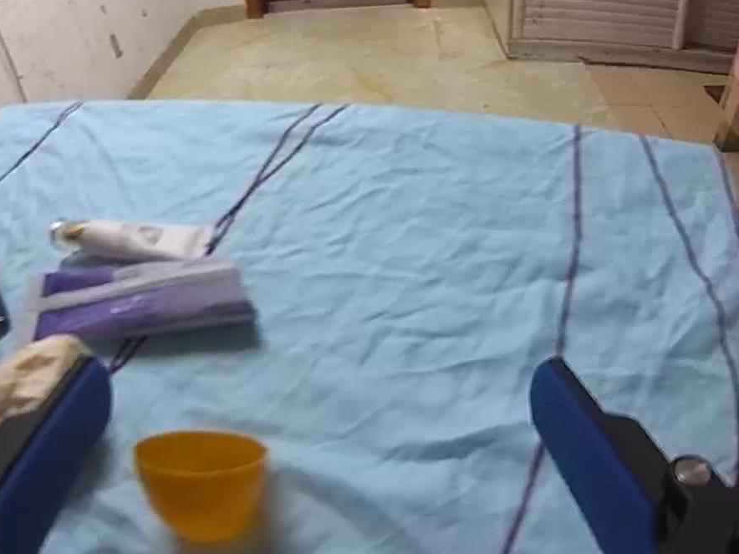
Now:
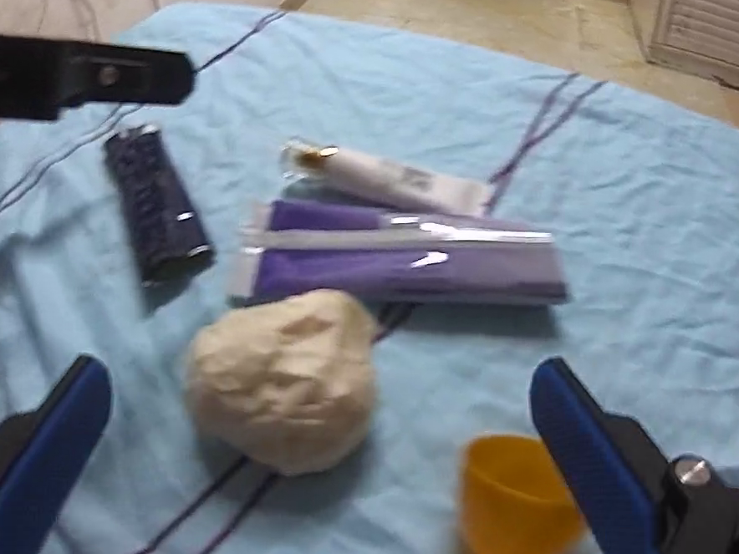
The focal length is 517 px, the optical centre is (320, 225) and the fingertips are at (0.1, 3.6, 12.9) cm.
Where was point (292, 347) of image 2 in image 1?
[26, 378]
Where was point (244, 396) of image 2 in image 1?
out of view
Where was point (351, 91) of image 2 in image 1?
[120, 167]
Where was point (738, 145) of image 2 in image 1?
[481, 132]
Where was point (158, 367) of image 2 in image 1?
out of view
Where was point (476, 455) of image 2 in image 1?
[143, 449]
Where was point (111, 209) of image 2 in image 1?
out of view
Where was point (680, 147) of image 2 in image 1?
[410, 150]
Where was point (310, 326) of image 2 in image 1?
[38, 362]
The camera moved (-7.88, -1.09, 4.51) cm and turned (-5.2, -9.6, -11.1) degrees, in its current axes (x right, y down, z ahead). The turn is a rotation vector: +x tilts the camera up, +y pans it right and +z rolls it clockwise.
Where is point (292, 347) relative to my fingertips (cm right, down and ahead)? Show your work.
Match in image 1: (26, 378)
Lens distortion: too large to triangulate
Depth by eye ≈ 13.4 cm
Right of the camera = (x − centre x) × depth ÷ focal length = (292 − 320) × 13.4 ÷ 517 = -0.7 cm
Down from the camera = (y − centre y) × depth ÷ focal length = (347 − 225) × 13.4 ÷ 517 = 3.2 cm
From the fingertips = (right, down, depth) − fingertips = (-0.7, 3.2, 13.4) − (0.1, 3.6, 12.9) = (-0.8, -0.4, 0.5) cm
If I closed now, would that point be between the fingertips? maybe
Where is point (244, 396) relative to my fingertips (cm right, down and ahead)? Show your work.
Match in image 1: out of view, so can't triangulate
Depth by eye ≈ 12.7 cm
Right of the camera ≈ -2.0 cm
Down from the camera ≈ 4.4 cm
From the fingertips = (right, down, depth) − fingertips = (-2.0, 4.4, 12.7) − (0.1, 3.6, 12.9) = (-2.1, 0.8, -0.2) cm
If I closed now, would that point be between the fingertips? maybe
